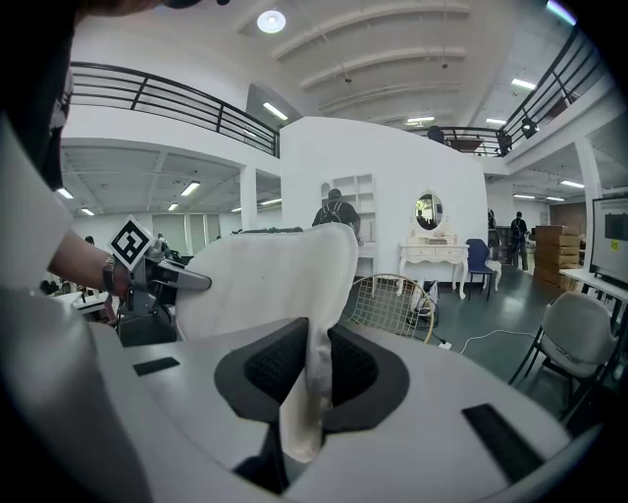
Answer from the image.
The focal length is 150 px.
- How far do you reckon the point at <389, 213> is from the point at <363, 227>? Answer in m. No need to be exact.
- The actual distance between the point at <389, 213> and the point at <363, 227> is close to 0.5 m.
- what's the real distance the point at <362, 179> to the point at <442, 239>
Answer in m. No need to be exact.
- The straight-line distance between the point at <362, 179> and the point at <442, 239> is 1.5 m.
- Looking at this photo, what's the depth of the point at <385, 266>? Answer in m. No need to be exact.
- The point at <385, 266> sits 2.3 m from the camera.
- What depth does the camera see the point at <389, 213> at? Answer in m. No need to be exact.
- The range from the camera to the point at <389, 213> is 2.2 m.
